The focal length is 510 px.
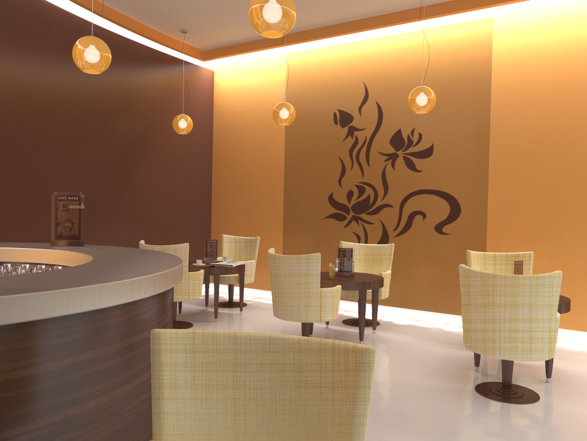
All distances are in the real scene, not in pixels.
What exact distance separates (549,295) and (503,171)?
2953mm

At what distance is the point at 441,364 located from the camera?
4774 millimetres

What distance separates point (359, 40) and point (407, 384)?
5.04m

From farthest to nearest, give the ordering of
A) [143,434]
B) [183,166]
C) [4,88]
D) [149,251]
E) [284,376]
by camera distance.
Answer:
[183,166]
[4,88]
[149,251]
[143,434]
[284,376]

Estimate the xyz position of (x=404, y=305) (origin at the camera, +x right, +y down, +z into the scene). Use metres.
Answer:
(1.53, 1.16, 6.99)

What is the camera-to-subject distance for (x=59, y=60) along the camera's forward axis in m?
6.16

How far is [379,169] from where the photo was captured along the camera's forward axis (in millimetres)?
7177

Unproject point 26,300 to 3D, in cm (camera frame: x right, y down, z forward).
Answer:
(-94, 28, 179)

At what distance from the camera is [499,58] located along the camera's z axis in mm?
6308

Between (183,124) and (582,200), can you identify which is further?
(183,124)

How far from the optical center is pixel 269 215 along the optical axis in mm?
8218

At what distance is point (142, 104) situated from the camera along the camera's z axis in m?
7.50

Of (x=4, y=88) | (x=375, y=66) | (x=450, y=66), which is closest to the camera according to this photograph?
(x=4, y=88)

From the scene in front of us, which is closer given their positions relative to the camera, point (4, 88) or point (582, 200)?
point (4, 88)

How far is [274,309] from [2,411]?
3384mm

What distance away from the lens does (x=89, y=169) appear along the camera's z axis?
262 inches

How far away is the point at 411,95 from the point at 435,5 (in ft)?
5.41

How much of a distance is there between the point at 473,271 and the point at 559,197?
2.82m

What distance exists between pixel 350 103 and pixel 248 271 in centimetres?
286

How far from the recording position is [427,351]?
5.20 m

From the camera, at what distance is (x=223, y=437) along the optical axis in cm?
172

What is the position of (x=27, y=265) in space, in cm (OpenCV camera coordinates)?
(-196, 33, 374)

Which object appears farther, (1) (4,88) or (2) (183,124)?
(2) (183,124)
